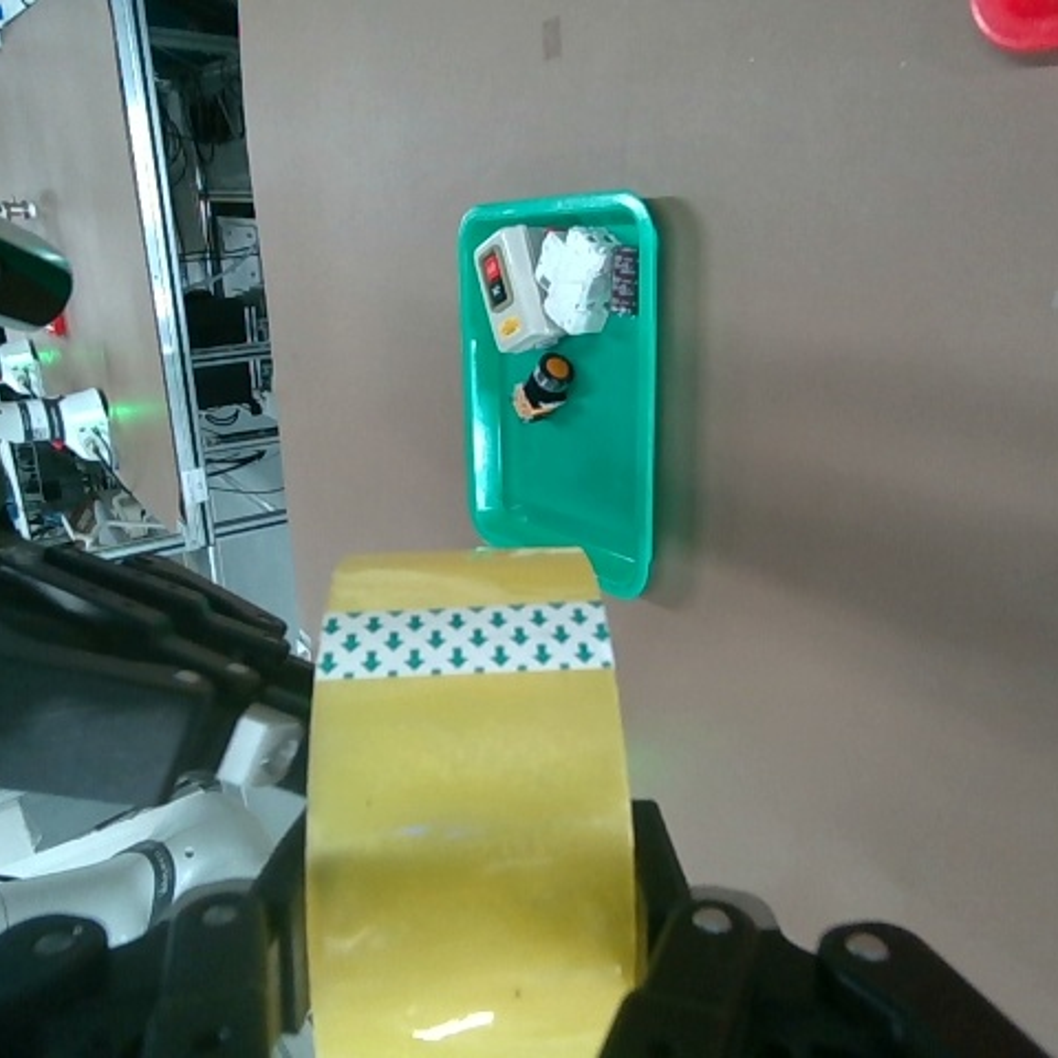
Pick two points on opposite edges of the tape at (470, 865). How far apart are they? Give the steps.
Physical span ~ 4.6 cm
Edges: (310, 807), (628, 801)
Span in pixels = sqrt((628 - 310)**2 + (807 - 801)**2) = 318 px
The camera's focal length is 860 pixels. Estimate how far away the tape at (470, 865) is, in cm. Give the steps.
Depth = focal length * physical span / span in pixels = 860 * 4.6 / 318 = 12.4 cm
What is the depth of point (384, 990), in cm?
12.0
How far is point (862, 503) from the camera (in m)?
0.575
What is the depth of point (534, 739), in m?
0.126
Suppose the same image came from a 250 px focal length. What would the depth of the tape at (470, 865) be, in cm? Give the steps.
Depth = focal length * physical span / span in pixels = 250 * 4.6 / 318 = 3.6 cm
